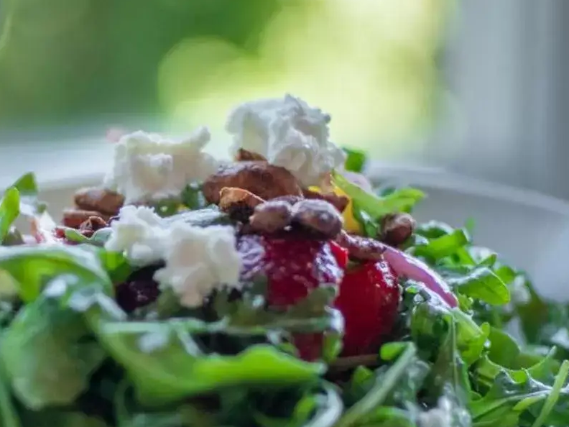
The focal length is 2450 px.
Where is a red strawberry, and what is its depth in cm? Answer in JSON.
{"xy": [293, 273], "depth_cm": 51.8}
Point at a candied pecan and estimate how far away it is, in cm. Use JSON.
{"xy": [251, 180], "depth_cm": 56.0}
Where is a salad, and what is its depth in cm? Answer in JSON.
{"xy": [203, 356], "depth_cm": 48.8}
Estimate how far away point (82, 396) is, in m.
0.504
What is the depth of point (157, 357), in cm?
48.0
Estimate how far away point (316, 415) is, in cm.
49.1
